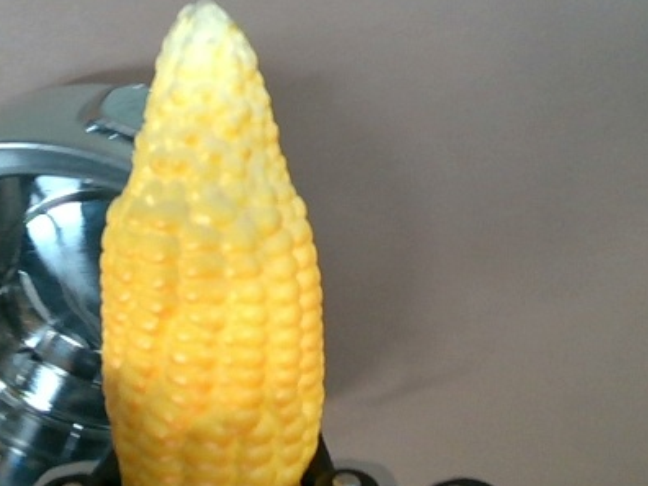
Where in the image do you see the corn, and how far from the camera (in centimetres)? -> 215,329, 11 cm
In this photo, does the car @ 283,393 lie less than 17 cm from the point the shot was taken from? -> I can't tell, because I don't see any car.
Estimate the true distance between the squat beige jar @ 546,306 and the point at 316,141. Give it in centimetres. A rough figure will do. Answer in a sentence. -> I don't see the squat beige jar anywhere in the frame.
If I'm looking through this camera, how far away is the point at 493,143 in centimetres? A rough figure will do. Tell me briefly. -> 39 cm or so.
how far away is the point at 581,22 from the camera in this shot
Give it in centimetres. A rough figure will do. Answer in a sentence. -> That's 36 cm.
